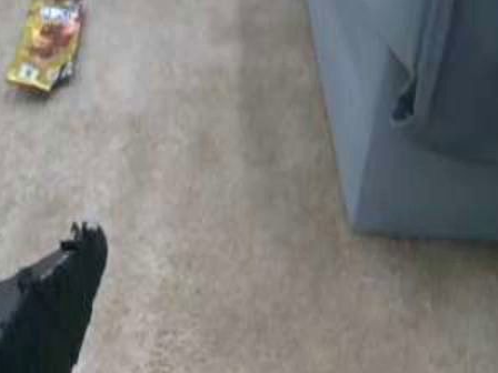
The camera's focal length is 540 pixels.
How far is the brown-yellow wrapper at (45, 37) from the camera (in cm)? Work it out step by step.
True size: about 8.6 cm
Opposite edges: (22, 30), (79, 48)
Size in the image = sqrt((79 - 22)^2 + (48 - 30)^2) = 60 px
Depth = focal length * true size / size in the image = 540 * 8.6 / 60 = 77.4 cm
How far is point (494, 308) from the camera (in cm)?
56.6
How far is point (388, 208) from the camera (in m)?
0.582
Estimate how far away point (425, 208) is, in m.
0.582
